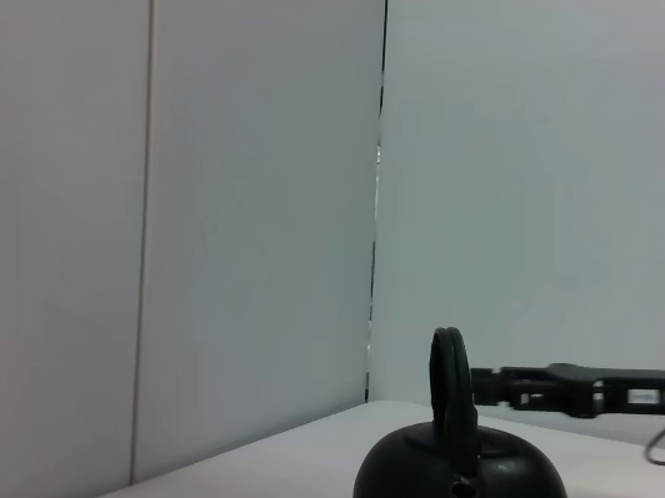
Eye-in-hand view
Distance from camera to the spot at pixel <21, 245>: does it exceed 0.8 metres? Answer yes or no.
No
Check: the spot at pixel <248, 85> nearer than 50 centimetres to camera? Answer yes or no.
No
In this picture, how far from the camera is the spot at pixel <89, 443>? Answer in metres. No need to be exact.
Around 0.60 metres
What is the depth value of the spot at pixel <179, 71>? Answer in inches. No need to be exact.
Around 26 inches
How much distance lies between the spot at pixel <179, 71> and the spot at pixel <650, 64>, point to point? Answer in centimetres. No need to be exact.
Around 49 centimetres
